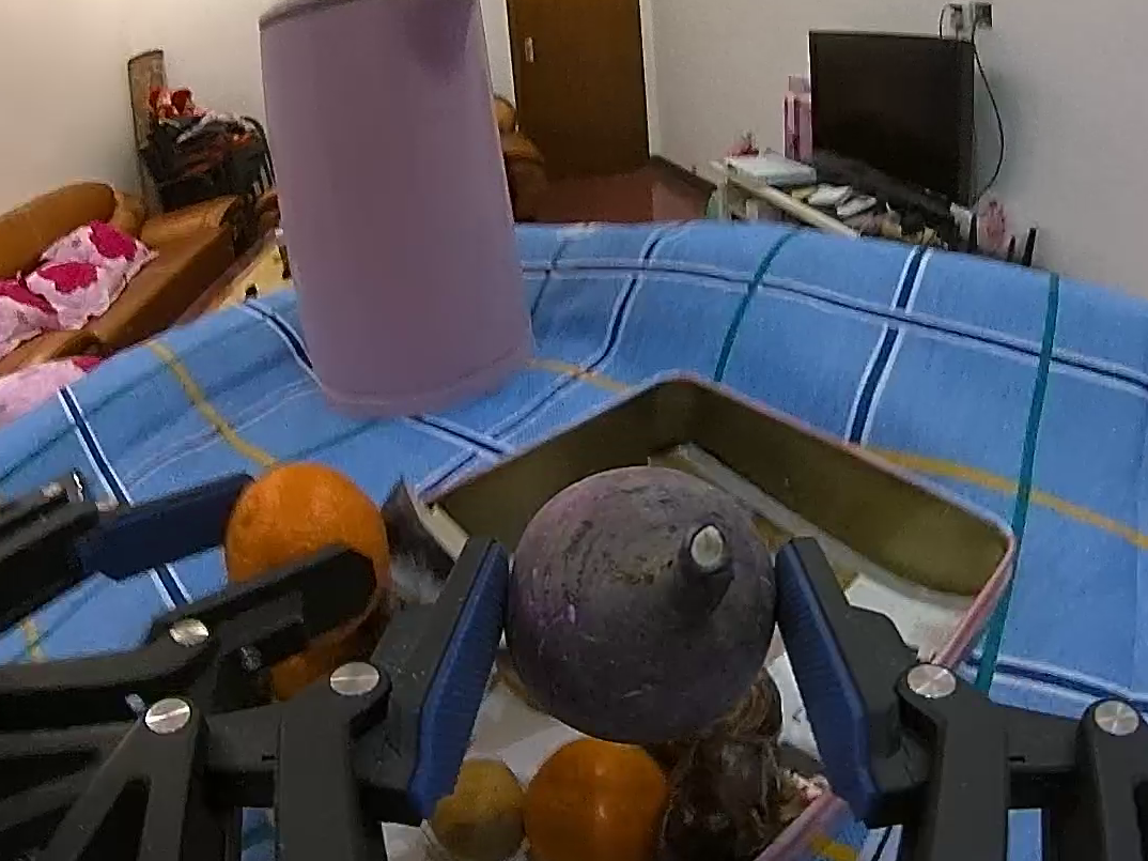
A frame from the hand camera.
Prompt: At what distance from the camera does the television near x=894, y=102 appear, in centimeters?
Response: approx. 165.3 cm

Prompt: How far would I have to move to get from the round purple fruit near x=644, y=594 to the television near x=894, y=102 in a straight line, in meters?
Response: approx. 1.911 m

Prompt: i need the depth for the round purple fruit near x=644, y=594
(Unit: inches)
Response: approx. 3.8 in

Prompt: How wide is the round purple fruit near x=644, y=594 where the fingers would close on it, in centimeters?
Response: approx. 4.4 cm

